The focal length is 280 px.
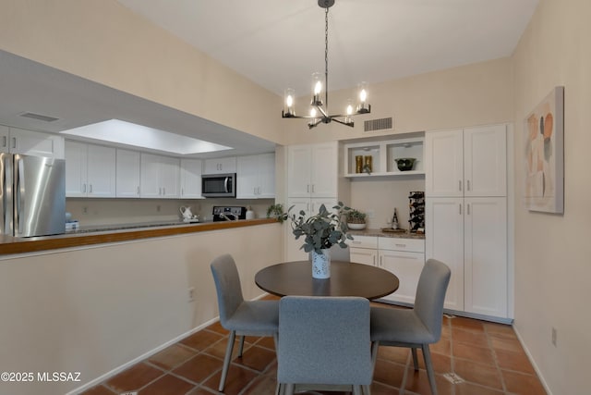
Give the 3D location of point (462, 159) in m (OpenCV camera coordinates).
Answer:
(1.80, -0.41, 3.02)

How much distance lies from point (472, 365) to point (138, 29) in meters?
3.64

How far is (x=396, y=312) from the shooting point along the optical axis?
1.99 metres

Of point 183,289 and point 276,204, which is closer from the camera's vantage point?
point 183,289

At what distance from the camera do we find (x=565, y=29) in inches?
63.0

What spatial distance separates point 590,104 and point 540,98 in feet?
2.76

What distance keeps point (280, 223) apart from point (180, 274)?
5.55 feet

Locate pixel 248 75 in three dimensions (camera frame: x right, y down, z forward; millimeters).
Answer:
(-541, -1414, 3250)

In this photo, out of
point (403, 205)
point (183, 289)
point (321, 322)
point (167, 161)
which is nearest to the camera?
point (321, 322)

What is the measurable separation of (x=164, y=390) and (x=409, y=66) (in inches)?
143

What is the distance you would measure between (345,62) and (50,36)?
7.91ft

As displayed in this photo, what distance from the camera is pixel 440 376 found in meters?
2.03

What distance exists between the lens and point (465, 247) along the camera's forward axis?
300 centimetres

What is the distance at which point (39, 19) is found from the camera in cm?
163

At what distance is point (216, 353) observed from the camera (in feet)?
7.64

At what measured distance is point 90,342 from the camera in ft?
6.16

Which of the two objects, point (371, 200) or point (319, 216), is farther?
point (371, 200)

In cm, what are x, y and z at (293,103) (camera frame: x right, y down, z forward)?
(-2, -71, 211)

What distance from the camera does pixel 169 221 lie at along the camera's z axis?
17.8ft

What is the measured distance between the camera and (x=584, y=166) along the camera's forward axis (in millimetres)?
1375

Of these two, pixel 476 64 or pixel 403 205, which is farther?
pixel 403 205

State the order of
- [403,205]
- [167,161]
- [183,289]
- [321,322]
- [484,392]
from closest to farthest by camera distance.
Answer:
[321,322] → [484,392] → [183,289] → [403,205] → [167,161]

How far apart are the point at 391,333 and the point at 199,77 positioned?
268 centimetres
